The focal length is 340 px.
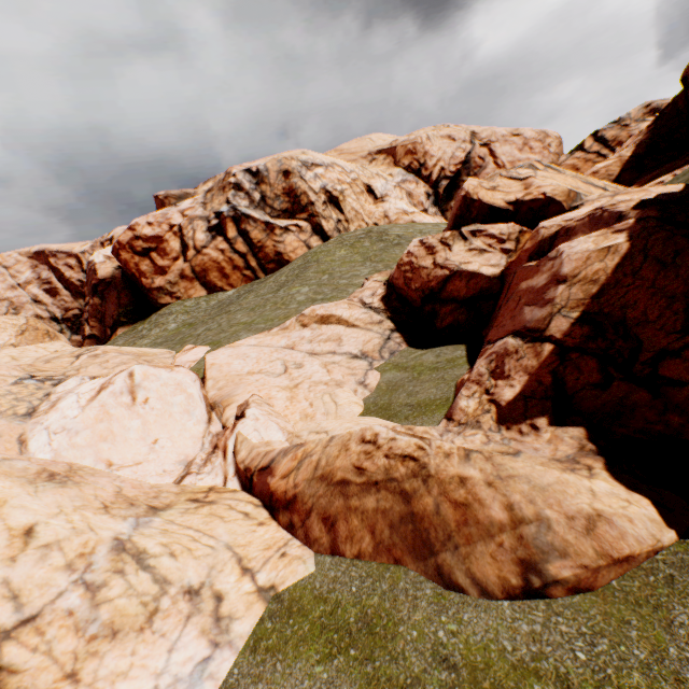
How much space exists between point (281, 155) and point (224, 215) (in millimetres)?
12582

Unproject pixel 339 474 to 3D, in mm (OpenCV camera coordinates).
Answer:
(-95, 2533, 6727)

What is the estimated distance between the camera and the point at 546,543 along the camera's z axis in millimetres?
4336

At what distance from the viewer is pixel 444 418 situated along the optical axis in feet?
28.1

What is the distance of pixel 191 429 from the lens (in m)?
9.76

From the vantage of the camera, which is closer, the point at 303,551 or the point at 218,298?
the point at 303,551

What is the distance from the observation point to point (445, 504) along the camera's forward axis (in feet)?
17.3

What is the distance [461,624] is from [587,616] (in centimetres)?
141

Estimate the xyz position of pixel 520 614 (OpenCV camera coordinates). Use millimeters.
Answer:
(2116, 3241, 4141)

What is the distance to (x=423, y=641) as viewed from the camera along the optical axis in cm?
429

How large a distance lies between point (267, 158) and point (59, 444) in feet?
152

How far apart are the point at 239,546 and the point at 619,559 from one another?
19.3ft

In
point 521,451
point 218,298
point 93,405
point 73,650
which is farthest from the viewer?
point 218,298

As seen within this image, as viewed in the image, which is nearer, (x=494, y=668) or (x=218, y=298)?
(x=494, y=668)

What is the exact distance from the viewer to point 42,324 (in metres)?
33.8

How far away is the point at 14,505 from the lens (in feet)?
17.6

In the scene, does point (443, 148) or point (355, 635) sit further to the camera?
point (443, 148)

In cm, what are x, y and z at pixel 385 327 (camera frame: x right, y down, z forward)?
(195, -79, 1622)

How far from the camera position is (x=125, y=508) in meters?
6.47

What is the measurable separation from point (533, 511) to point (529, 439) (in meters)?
2.28

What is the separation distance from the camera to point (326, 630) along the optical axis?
16.2 ft

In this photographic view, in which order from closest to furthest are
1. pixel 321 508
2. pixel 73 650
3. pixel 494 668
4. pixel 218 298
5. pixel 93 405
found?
pixel 494 668, pixel 73 650, pixel 321 508, pixel 93 405, pixel 218 298

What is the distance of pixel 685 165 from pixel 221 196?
42.0m
